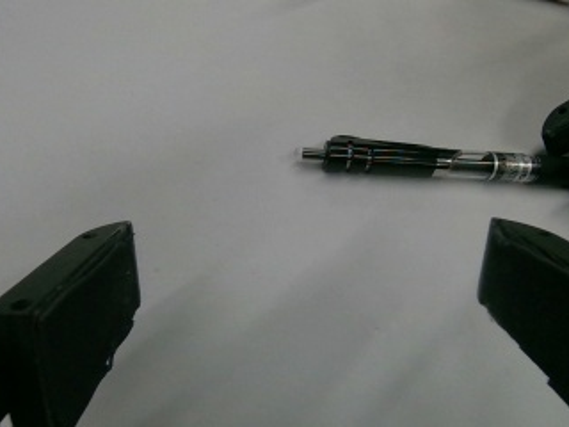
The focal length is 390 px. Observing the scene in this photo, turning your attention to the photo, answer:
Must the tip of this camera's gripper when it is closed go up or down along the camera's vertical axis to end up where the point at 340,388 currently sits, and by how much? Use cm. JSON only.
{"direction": "down", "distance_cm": 4.3}

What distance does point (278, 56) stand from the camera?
192mm

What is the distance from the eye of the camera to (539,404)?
4.58 inches

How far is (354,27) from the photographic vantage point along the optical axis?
0.701 ft

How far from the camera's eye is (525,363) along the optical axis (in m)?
0.12

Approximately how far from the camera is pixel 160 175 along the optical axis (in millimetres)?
145

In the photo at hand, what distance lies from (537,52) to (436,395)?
0.20 m

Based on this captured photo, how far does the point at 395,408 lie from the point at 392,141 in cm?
10.5

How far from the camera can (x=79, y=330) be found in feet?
0.22

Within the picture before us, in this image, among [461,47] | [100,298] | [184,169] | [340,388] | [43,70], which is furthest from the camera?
[461,47]

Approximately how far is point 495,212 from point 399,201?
0.04 meters

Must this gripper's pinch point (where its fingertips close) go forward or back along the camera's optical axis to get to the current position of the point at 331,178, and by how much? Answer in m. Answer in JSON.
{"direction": "forward", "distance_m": 0.040}

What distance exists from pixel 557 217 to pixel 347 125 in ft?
0.30

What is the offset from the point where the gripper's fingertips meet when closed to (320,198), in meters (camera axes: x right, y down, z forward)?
(0.009, -0.013, 0.034)

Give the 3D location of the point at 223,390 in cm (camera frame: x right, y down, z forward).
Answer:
(-1.7, 5.0, 10.8)

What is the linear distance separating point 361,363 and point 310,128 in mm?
97

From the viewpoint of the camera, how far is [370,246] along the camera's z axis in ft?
0.46

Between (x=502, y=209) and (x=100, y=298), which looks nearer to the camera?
(x=100, y=298)

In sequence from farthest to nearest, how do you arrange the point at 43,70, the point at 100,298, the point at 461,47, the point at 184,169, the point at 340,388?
the point at 461,47, the point at 43,70, the point at 184,169, the point at 340,388, the point at 100,298

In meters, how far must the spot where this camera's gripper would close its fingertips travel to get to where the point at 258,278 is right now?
0.02

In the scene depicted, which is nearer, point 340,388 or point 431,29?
point 340,388

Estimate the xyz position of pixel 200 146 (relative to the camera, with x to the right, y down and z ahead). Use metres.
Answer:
(-0.034, -0.027, 0.155)

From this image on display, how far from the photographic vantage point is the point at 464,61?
0.681 ft

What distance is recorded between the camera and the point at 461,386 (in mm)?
116

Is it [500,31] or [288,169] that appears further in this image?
[500,31]

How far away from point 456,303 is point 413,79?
116 mm

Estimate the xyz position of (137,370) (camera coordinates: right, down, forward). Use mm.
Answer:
(-42, 45, 108)
